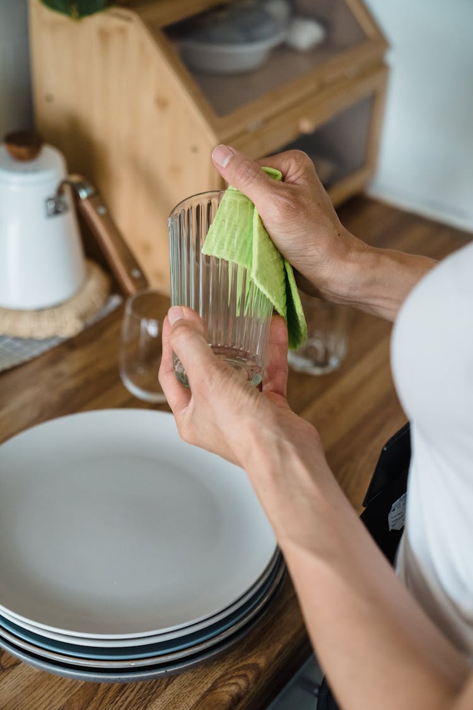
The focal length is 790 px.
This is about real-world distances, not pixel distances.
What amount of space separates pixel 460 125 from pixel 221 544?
3.27 ft

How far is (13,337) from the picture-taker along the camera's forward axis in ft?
3.40

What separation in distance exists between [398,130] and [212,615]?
3.63 ft

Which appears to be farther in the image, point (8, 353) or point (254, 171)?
point (8, 353)

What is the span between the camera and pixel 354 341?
1.11 m

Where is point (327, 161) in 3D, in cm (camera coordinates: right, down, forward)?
(16, -35, 141)

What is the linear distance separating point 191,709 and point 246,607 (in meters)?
0.09

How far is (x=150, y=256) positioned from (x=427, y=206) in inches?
23.9

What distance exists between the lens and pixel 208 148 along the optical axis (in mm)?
1015

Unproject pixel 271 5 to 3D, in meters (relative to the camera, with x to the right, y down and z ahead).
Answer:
(0.06, -0.57, 1.28)

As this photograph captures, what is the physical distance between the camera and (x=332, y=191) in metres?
1.38

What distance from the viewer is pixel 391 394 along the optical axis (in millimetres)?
1015

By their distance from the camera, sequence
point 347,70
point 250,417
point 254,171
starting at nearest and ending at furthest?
point 250,417 → point 254,171 → point 347,70

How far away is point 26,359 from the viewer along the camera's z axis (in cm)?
101

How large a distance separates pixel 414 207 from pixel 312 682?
0.94 m

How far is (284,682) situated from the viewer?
720 mm

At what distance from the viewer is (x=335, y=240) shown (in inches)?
28.4

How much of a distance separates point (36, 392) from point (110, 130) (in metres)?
0.39

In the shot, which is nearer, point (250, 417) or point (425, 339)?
point (425, 339)

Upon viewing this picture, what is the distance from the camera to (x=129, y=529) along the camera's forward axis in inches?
29.0

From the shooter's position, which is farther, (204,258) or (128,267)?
(128,267)

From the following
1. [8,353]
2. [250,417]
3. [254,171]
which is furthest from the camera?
[8,353]

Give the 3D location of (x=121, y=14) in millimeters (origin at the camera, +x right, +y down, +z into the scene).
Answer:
(-148, -437, 1009)
